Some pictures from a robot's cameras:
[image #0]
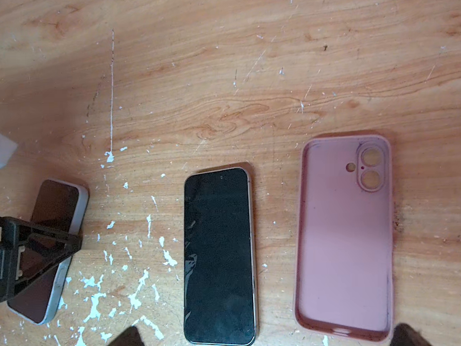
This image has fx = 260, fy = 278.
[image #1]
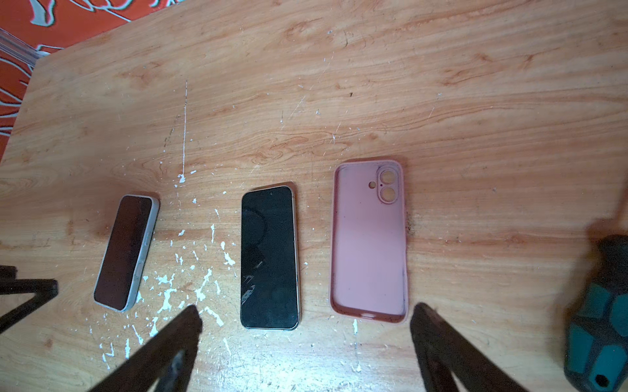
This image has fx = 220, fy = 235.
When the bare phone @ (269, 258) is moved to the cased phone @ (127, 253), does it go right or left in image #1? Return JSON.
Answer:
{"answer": "left"}
